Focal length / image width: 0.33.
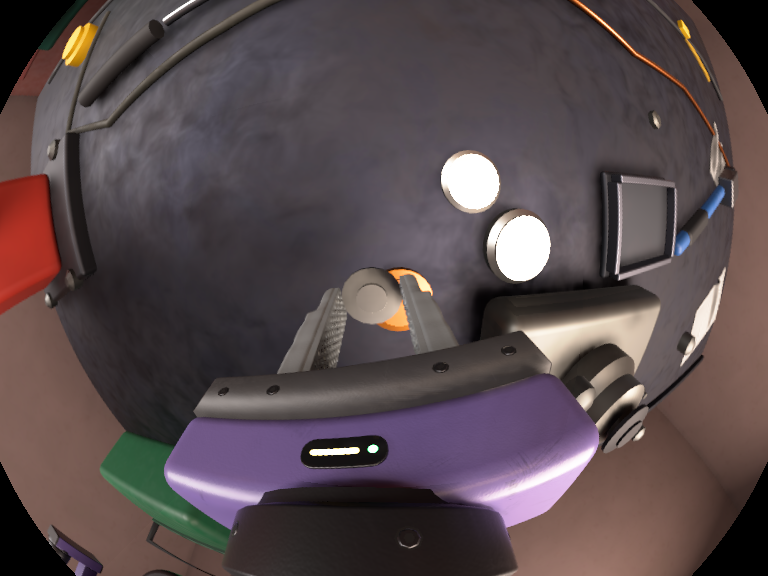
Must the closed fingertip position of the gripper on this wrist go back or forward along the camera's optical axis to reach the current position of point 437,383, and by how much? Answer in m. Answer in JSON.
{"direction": "back", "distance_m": 0.124}

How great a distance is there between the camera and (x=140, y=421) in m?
0.406

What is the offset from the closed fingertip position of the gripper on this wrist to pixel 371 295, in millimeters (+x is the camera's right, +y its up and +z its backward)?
(0, 1, 7)

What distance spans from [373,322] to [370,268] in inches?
1.66

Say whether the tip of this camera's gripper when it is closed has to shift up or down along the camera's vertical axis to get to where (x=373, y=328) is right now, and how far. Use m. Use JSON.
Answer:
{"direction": "down", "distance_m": 0.043}

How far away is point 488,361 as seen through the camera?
6.4cm

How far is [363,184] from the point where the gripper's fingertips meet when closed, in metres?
0.130

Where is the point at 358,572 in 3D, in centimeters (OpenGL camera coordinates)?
(-0.3, -3.6, -1.7)

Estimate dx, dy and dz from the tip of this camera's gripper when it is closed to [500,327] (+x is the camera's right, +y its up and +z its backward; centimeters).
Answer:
(13.1, -3.5, -6.0)

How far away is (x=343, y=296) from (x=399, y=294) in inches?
1.59

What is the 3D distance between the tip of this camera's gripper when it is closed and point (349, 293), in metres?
0.017

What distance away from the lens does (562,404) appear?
0.042m

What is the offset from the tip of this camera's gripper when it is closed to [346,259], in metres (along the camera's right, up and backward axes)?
(-0.033, 0.038, -0.090)

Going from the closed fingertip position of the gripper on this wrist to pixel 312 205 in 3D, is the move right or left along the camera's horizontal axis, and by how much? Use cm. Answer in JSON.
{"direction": "left", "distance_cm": 6.7}

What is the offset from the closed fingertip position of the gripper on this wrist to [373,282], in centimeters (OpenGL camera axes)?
(0.1, 1.0, 0.7)

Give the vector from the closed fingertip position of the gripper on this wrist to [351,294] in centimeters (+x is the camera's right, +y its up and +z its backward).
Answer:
(-1.5, 0.2, 0.4)

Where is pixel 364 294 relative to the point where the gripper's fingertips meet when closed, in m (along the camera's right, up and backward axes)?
(-0.005, 0.002, 0.007)

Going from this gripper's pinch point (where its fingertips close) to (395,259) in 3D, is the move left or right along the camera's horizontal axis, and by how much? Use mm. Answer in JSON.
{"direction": "right", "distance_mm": 21}

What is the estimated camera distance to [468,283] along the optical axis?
290mm

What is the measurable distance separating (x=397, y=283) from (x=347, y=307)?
4.1cm
